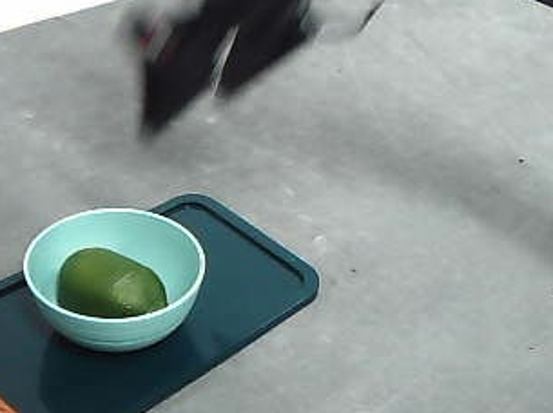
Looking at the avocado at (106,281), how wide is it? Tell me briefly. roughly 7.2 centimetres
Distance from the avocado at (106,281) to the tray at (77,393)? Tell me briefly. The distance is about 7.8 centimetres.
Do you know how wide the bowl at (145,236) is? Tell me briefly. It's about 12.0 centimetres across.
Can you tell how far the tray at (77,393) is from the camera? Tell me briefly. It's roughly 55.0 centimetres from the lens.
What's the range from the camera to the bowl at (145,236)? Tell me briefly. 60.9 centimetres.
